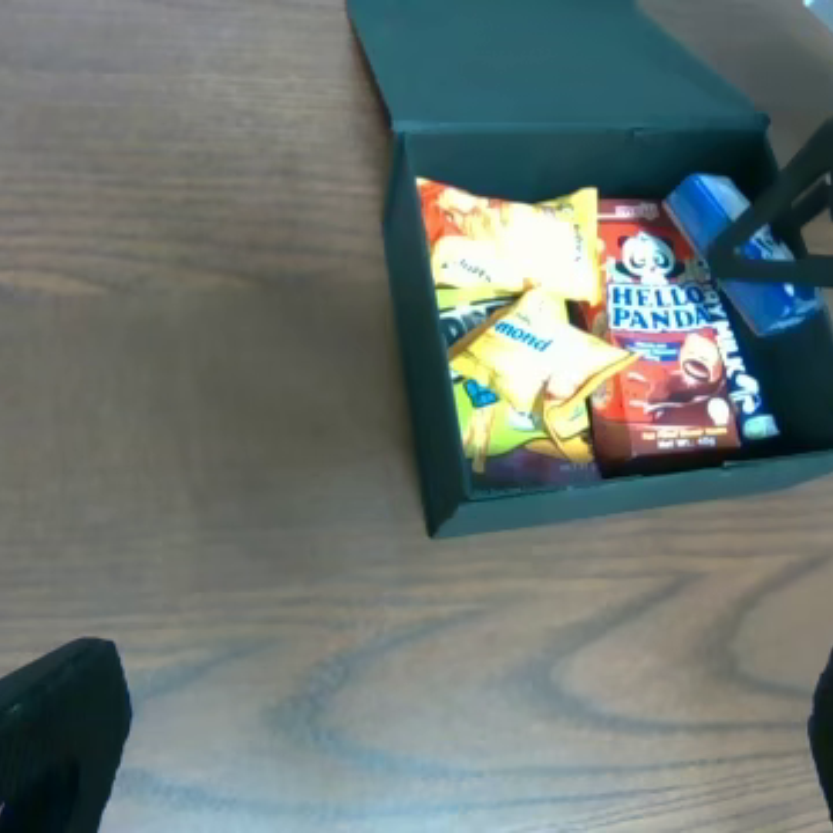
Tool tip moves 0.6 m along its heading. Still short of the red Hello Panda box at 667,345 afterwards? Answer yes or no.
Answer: No
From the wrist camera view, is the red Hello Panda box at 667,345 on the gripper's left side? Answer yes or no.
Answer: No
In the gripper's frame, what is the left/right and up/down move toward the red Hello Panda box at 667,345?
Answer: 0.100 m right / 0.060 m down
